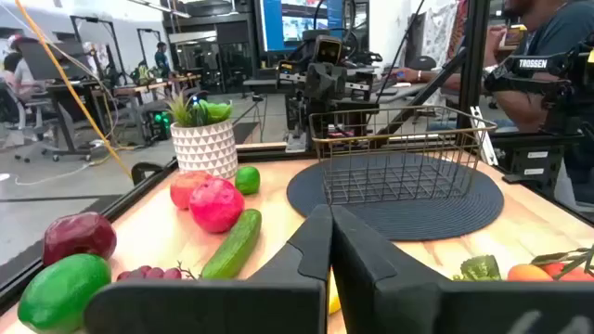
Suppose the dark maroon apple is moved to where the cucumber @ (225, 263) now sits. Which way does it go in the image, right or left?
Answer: right
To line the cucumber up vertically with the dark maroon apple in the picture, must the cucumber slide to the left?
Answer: yes
